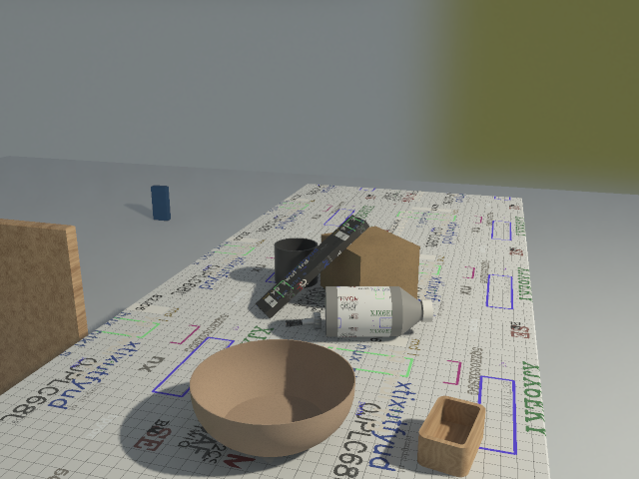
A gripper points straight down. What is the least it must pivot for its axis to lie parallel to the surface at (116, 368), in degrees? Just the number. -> 90
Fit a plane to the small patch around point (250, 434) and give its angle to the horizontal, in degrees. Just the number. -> 85
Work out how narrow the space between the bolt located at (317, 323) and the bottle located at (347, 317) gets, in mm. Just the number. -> 5
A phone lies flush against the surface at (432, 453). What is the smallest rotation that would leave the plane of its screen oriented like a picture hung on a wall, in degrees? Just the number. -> 0
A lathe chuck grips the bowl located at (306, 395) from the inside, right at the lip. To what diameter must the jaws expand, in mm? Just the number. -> 164
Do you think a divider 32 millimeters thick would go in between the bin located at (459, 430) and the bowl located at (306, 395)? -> yes
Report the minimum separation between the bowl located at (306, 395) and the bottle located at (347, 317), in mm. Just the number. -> 111
